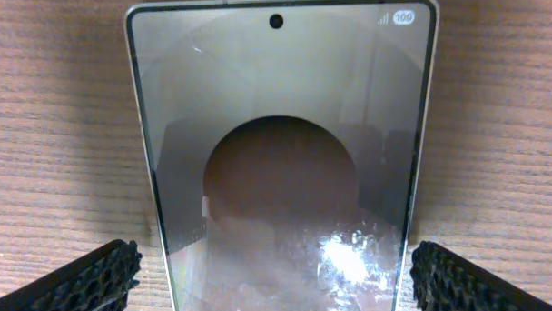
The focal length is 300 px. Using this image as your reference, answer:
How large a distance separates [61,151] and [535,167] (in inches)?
6.07

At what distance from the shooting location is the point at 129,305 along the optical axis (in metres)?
0.12

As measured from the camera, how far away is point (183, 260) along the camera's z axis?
0.10 metres

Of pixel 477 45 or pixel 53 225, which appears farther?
pixel 53 225

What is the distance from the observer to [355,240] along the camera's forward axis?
3.75 inches

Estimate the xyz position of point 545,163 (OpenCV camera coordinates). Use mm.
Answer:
(86, 2, 93)

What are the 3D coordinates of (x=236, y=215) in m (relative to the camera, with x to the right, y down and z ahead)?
(-0.013, 0.019, 0.095)

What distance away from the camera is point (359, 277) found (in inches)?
3.92

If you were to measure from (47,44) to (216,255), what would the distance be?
3.25 inches

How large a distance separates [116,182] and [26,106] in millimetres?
35

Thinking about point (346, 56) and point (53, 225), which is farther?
point (53, 225)

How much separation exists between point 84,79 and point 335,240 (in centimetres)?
9.3

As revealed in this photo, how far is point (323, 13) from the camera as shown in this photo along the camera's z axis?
0.07 m

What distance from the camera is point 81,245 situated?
10.7 centimetres

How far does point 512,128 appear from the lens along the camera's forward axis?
0.09 metres

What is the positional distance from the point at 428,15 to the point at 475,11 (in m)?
0.02

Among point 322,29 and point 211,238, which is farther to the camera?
point 211,238

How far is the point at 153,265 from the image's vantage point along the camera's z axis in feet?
0.36

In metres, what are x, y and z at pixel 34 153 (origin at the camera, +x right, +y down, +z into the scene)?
(-0.080, -0.001, 0.096)

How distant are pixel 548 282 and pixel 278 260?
10.0cm

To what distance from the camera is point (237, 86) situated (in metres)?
0.08
